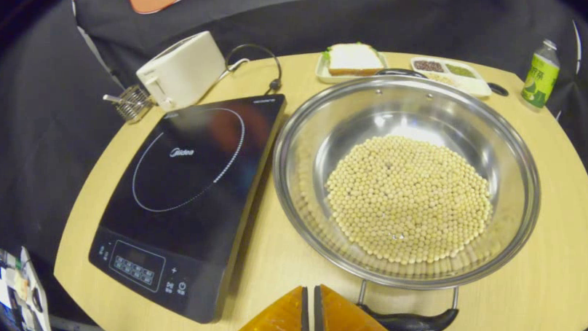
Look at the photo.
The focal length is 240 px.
Q: The sandwich plate at column 354, row 60 — depth?
A: around 43.6 cm
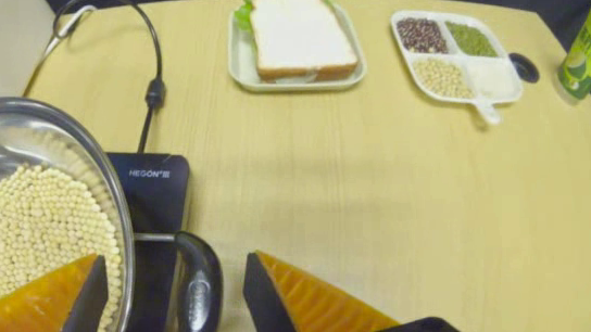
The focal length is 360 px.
Q: The spot at pixel column 212, row 112 — depth?
A: around 35.3 cm
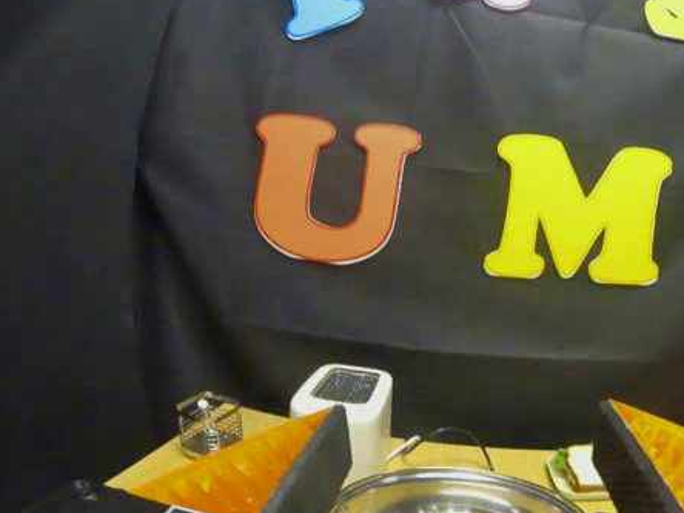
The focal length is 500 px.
Q: The sandwich at column 576, row 469 — depth?
A: around 66.0 cm
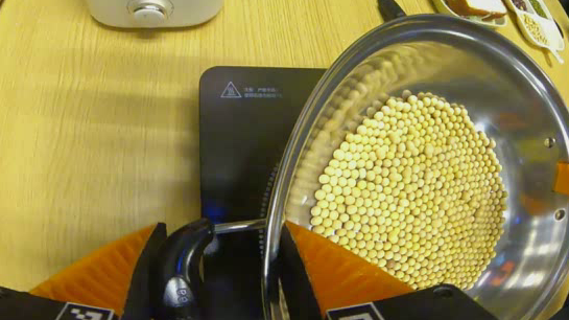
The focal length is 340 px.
Q: The wooden counter at column 33, row 124 — depth?
A: around 20.8 cm
